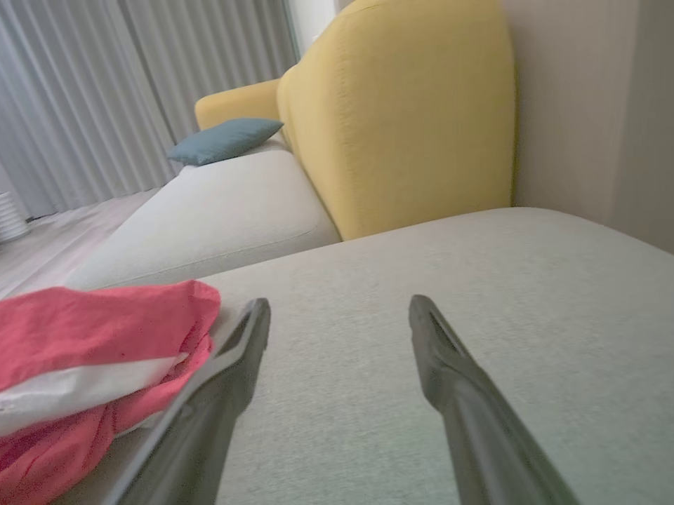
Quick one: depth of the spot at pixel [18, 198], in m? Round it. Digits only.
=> 3.39
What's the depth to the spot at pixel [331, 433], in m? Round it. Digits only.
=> 0.20
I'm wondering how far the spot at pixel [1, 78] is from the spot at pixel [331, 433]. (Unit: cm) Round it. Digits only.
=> 444
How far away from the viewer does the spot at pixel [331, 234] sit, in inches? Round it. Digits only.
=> 27
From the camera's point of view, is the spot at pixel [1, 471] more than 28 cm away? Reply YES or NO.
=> NO
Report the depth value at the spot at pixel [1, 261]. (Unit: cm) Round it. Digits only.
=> 225
